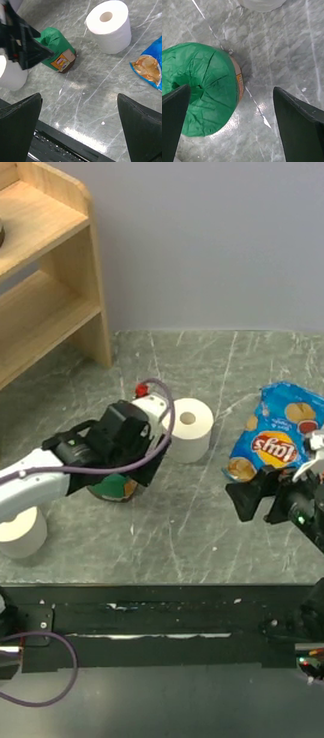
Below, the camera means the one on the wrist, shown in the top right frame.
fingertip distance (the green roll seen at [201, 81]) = 4.8 centimeters
